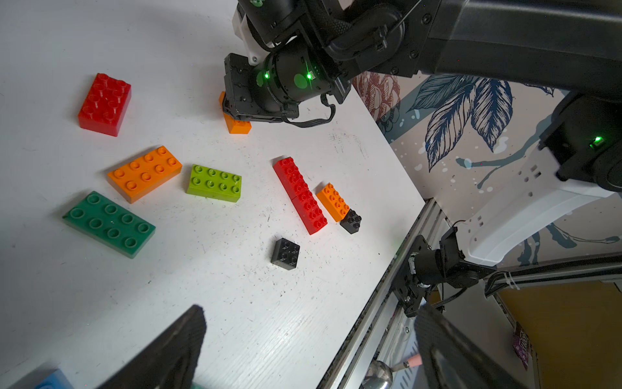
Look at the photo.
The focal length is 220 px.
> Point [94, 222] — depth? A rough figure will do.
202 millimeters.
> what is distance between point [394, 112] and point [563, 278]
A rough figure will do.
608 millimeters.
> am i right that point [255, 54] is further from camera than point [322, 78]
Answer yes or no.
Yes.
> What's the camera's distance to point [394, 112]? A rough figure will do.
707 millimeters.
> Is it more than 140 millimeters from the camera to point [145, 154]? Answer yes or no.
Yes.
